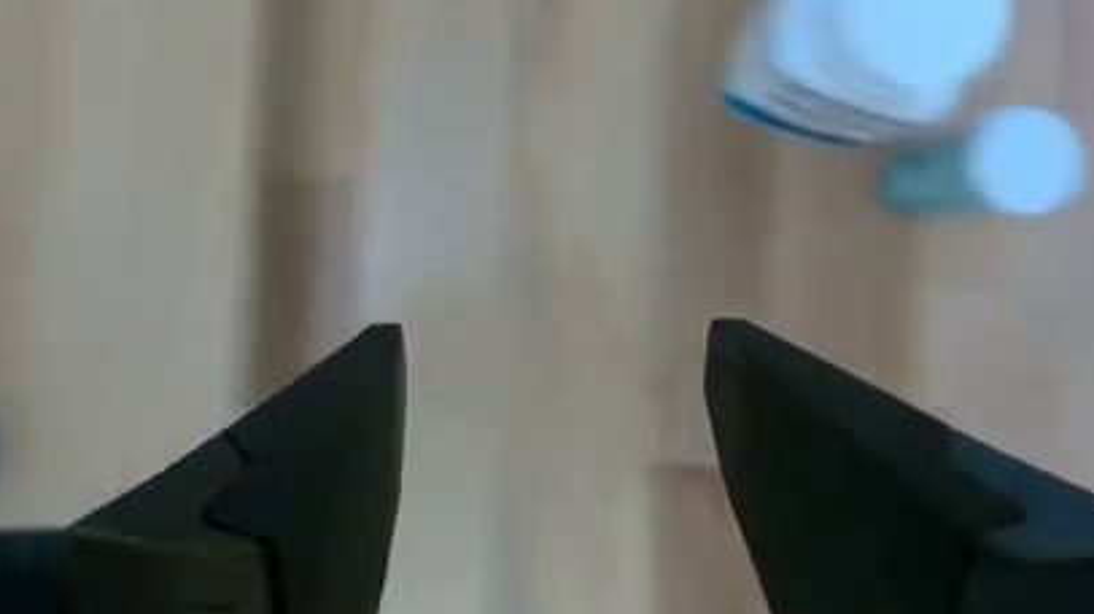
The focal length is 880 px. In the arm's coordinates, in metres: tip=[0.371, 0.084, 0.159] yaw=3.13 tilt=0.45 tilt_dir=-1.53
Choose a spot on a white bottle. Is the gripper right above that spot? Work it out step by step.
White bottle: at (877, 30)
Spot straight below the gripper: (521, 325)
Offset right in the picture ≈ 0.076 m
Offset up in the picture ≈ 0.067 m
Picture right, in the arm's axes = (cos(yaw), sin(yaw)) = (cos(3.13), sin(3.13)) = (-1.000, 0.012)
Picture up, in the arm's axes = (-sin(yaw), cos(yaw)) = (-0.012, -1.000)
Move = offset right * picture right + offset up * picture up = 0.076 * (-1.000, 0.012) + 0.067 * (-0.012, -1.000) = (-0.077, -0.066) m
New position = tip + move = (0.371, 0.084) + (-0.077, -0.066) = (0.294, 0.018) m
Length of the move = sqrt((-0.077)^2 + (-0.066)^2) = 0.101 m
Lined up (within 0.02 m)? 0.101 >= 0.02, so no
